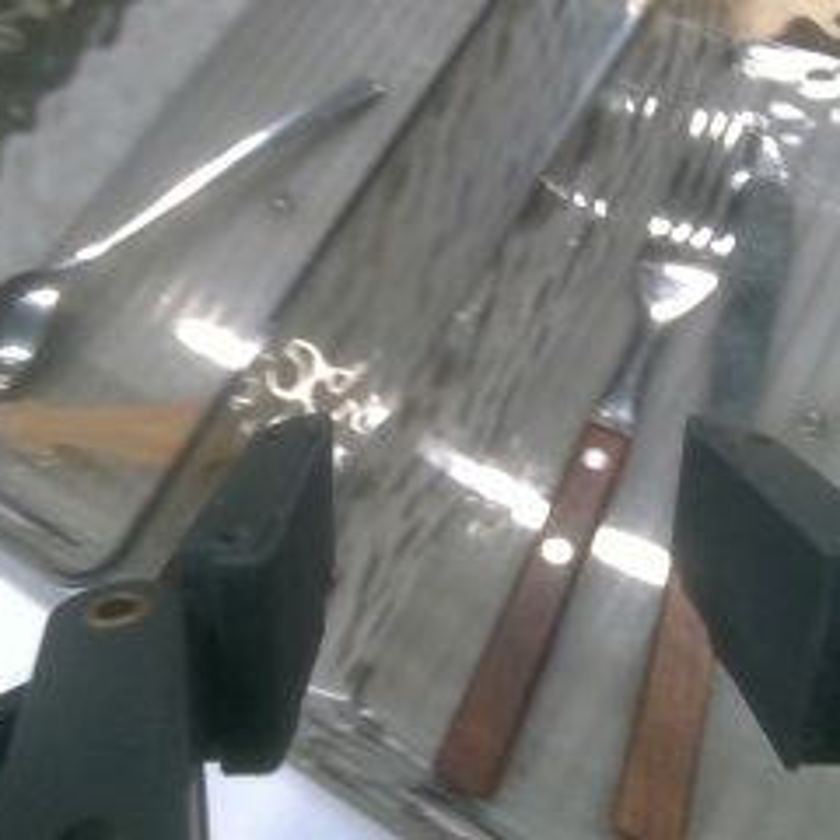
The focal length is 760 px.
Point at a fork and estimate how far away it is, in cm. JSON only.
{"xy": [687, 246], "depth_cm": 23.5}
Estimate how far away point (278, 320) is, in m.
0.161
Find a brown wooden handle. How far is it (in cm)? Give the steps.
Pixel: (481, 736)
Endpoints: (461, 788), (601, 425)
Apparent size = √((601 - 461)² + (788 - 425)²) = 389 px
True size ≈ 10.2 cm
Distance = focal length × true size / apparent size = 760 × 10.2 / 389 = 19.9 cm
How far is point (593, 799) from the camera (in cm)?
18.2
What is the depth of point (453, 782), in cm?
18.7
